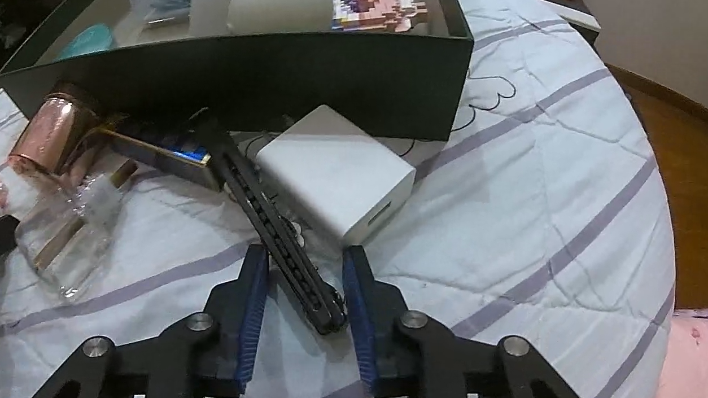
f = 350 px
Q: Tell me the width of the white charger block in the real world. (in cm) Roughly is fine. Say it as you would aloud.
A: five centimetres
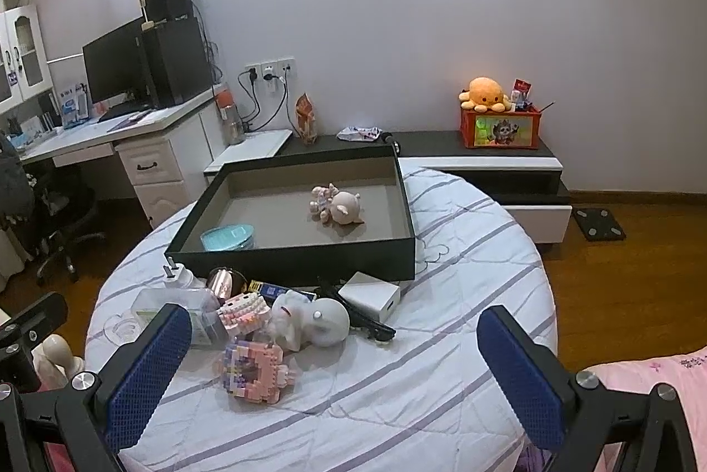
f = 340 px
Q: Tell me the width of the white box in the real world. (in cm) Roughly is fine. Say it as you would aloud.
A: five centimetres
